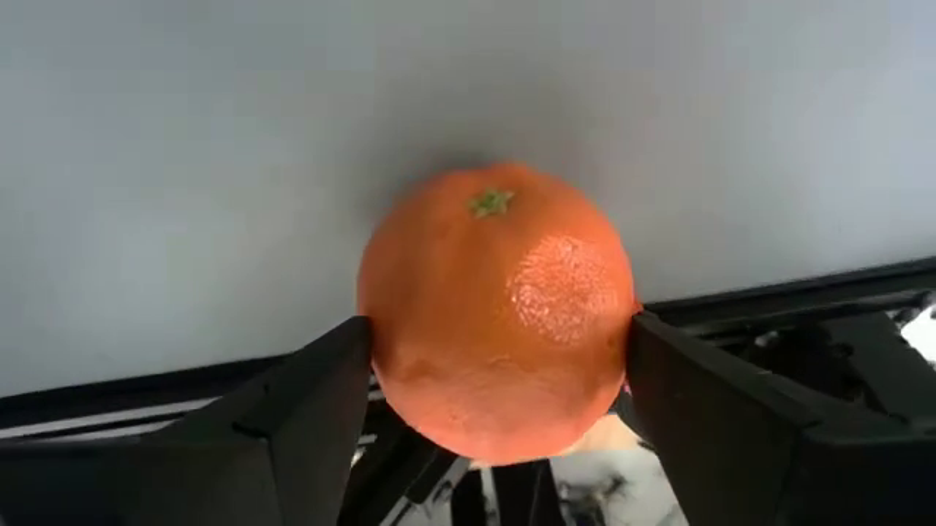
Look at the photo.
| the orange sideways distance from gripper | 4 mm left |
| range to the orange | 89 mm |
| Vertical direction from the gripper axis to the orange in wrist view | Up |
